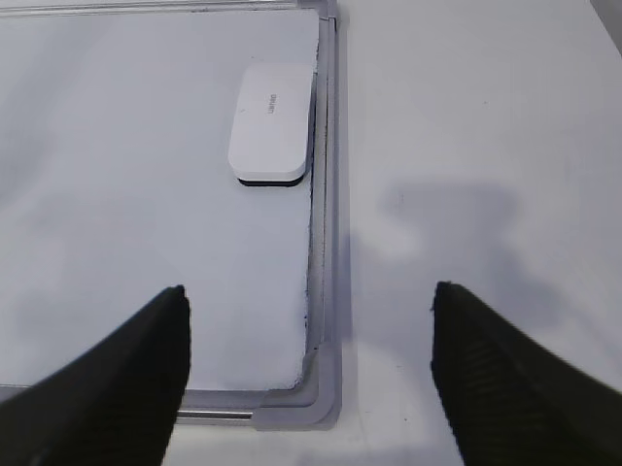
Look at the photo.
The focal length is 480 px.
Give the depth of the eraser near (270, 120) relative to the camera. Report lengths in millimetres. 382 millimetres
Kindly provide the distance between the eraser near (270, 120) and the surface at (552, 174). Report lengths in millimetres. 227 millimetres
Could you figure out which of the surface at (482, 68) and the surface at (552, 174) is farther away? The surface at (482, 68)
